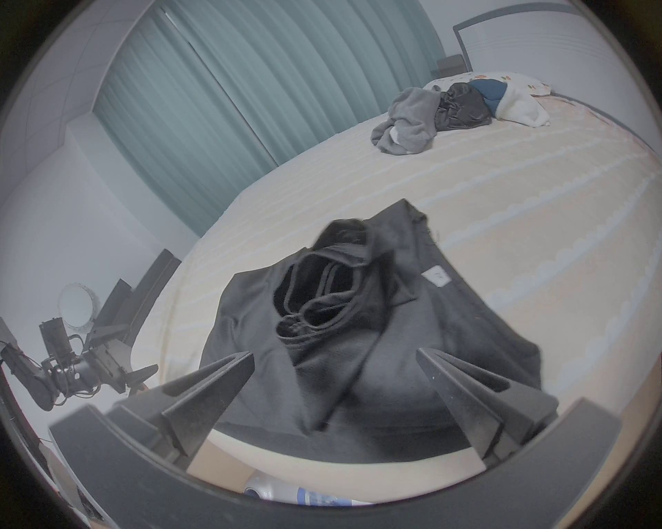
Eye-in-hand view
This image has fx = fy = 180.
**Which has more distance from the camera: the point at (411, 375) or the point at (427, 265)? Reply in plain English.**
Measured from the camera, the farther of the point at (427, 265) and the point at (411, 375) is the point at (427, 265).

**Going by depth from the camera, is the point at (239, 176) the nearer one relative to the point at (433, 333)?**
No

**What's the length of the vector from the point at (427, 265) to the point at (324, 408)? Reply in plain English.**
A string stretched from the point at (427, 265) to the point at (324, 408) would measure 147 mm.

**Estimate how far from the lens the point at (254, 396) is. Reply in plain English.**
From where the picture was taken, the point at (254, 396) is about 130 mm away.

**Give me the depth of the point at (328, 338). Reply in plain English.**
The z-distance from the camera to the point at (328, 338) is 120 mm.

